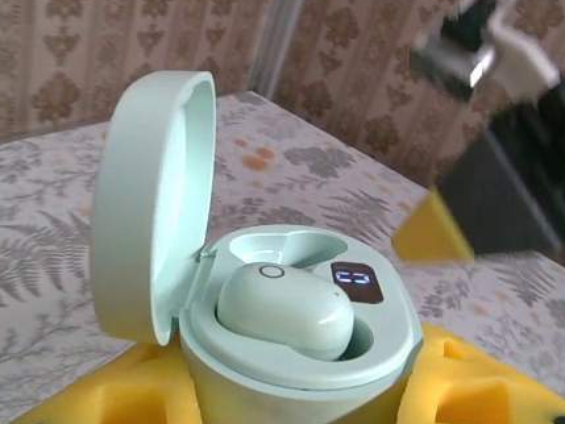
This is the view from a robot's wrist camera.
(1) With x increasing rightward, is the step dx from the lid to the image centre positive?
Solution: yes
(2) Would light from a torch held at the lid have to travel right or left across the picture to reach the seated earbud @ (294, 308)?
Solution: right
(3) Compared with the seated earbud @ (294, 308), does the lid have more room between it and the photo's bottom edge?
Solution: yes
